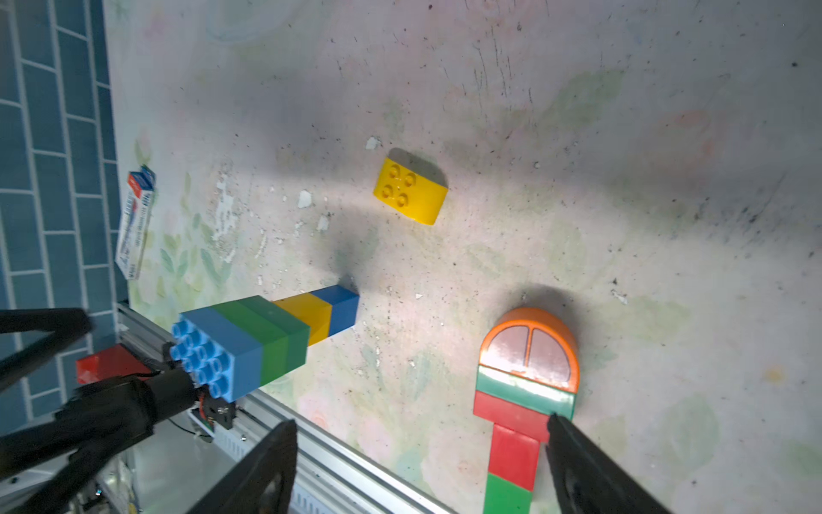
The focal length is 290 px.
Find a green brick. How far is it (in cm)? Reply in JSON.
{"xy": [506, 497], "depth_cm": 20.7}
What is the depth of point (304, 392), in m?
0.349
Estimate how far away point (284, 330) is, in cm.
20.4
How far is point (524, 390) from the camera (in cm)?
19.1
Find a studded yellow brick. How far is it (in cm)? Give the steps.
Location: (406, 191)
Endpoints: (378, 177), (440, 209)
Size in pixels = √((440 - 378)² + (209 - 177)²) = 70 px
Physical size ≈ 5.8 cm
Distance from the camera = focal length × physical size / size in pixels = 290 × 5.8 / 70 = 24.0 cm
